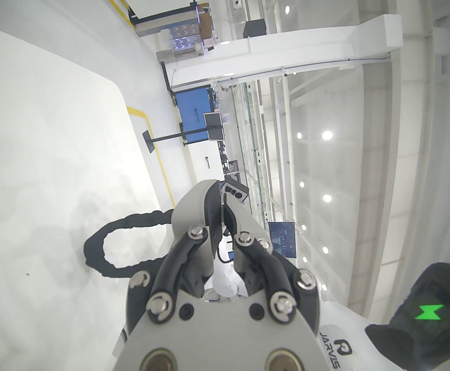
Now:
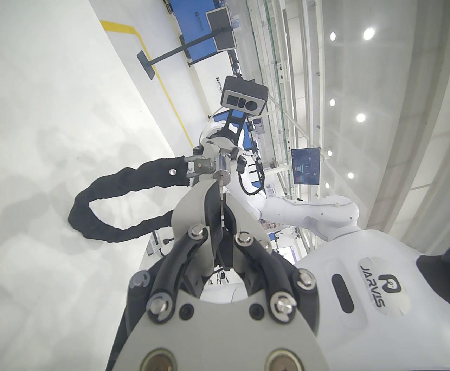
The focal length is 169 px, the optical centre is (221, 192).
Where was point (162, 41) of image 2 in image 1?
[165, 125]
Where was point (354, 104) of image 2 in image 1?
[320, 187]
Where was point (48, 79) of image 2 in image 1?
[91, 164]
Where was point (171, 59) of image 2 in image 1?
[170, 139]
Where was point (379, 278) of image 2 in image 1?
[334, 342]
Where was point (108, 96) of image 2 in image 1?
[126, 176]
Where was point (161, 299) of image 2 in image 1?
on the gripper
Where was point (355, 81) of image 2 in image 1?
[318, 169]
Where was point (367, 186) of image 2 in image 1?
[342, 261]
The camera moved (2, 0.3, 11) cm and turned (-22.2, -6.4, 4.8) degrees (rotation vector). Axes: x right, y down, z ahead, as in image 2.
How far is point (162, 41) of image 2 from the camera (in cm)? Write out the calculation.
Match in image 1: (165, 125)
Lens distortion: too large to triangulate
Estimated depth ~ 265.7 cm
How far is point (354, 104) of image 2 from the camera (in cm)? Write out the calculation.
Match in image 1: (320, 187)
Lens distortion: too large to triangulate
Estimated depth ~ 353.6 cm
